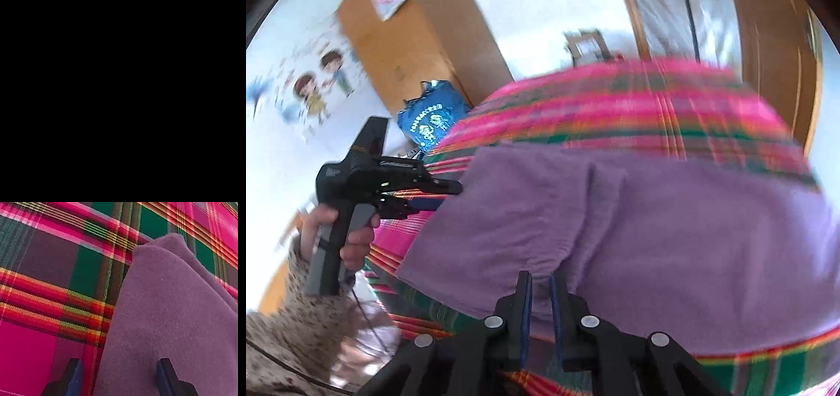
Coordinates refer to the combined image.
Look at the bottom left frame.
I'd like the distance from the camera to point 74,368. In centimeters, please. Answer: 10.3 centimeters
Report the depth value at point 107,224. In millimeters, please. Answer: 170 millimeters
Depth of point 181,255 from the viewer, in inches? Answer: 6.5 inches
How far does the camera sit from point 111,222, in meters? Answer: 0.173 meters
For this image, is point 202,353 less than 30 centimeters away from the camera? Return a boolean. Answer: True
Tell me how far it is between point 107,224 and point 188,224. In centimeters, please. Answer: 11.5 centimeters
